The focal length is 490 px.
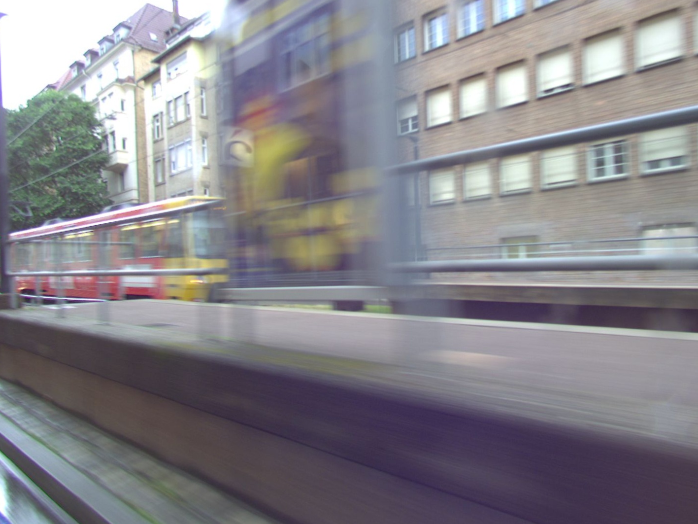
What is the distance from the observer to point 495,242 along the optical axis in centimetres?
186

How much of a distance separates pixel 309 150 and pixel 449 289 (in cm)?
98

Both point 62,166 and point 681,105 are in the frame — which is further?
point 62,166

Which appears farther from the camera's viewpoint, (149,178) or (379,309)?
(149,178)

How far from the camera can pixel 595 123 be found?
5.14 feet

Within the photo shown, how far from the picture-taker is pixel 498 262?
5.64ft

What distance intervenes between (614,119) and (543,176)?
27 cm

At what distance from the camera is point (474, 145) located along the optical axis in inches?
72.4

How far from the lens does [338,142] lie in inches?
90.2

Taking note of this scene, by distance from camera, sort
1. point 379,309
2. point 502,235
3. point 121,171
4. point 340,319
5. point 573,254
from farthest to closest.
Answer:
point 121,171 > point 379,309 > point 340,319 > point 502,235 > point 573,254

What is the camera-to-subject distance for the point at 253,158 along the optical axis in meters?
2.80

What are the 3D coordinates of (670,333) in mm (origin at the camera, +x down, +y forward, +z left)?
(439, 2986, -2025)

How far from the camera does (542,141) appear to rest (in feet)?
5.46

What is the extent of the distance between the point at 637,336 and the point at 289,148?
93.7 inches

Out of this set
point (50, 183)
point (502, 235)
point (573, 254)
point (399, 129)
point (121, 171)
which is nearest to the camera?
point (573, 254)

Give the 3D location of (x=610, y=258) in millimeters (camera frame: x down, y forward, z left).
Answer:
(-12, 1546, -845)

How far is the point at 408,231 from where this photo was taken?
2.19m

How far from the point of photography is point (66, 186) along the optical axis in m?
38.4

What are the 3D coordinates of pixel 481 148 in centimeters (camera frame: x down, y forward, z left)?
(-40, 179, -49)

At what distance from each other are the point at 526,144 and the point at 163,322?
407cm

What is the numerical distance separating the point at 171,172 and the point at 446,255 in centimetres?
3756

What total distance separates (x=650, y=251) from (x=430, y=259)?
0.82 meters
